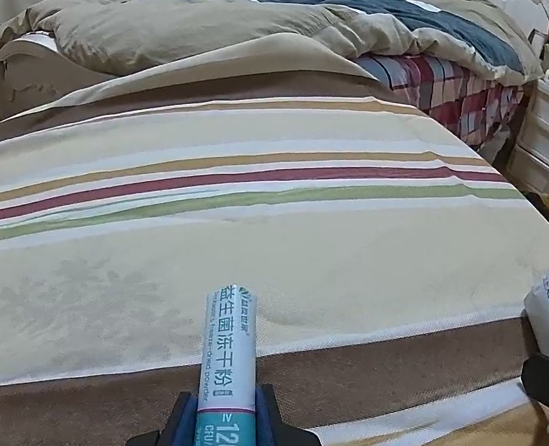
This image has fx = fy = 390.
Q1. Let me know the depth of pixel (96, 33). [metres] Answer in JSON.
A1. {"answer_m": 0.514}

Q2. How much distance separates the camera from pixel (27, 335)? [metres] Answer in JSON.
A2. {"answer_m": 0.129}

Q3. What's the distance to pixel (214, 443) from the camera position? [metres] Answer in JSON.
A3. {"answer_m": 0.094}

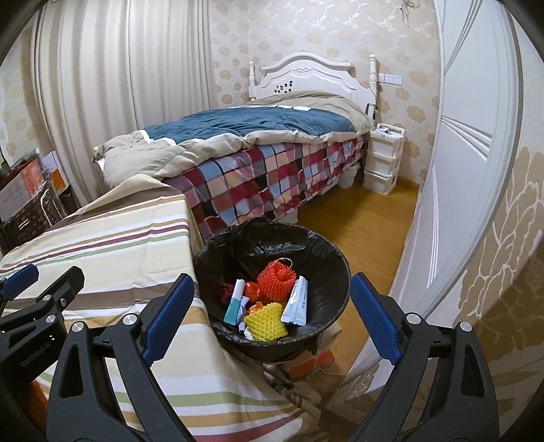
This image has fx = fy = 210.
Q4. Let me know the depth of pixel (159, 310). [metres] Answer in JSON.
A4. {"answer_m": 0.074}

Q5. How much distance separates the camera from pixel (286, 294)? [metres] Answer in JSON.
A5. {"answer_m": 0.375}

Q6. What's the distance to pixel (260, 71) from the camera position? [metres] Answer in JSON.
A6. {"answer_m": 2.130}

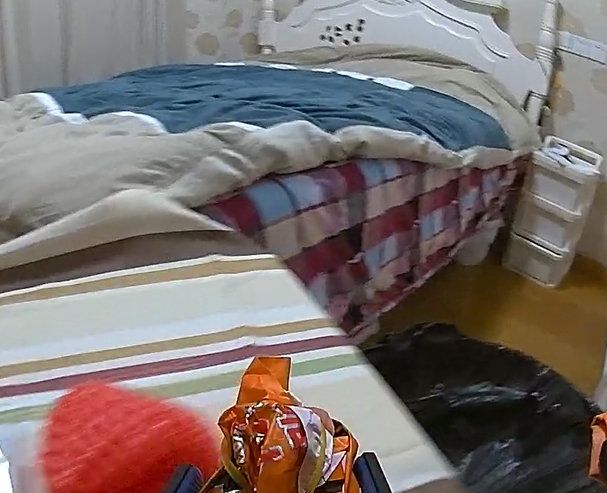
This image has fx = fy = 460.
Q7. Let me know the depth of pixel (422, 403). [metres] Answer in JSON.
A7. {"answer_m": 0.409}

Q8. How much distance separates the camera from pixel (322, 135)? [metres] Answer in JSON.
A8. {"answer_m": 0.693}

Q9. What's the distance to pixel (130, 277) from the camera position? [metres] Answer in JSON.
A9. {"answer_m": 0.346}

